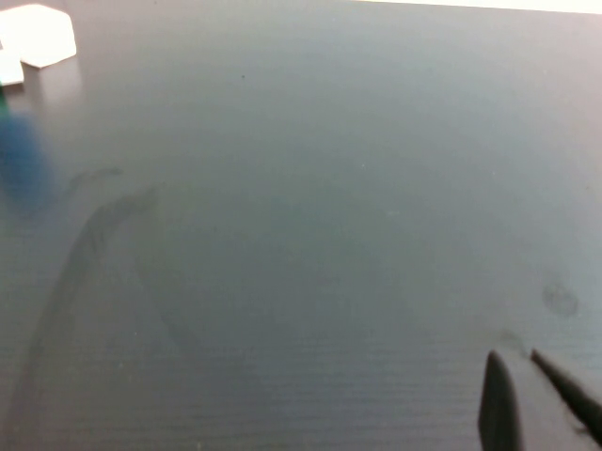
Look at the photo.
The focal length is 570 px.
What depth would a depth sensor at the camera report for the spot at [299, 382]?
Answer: About 6.8 inches from the camera.
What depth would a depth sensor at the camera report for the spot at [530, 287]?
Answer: About 8.4 inches from the camera.
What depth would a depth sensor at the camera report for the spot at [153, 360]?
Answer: About 6.9 inches from the camera.
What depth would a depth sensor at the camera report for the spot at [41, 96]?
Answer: About 11.4 inches from the camera.
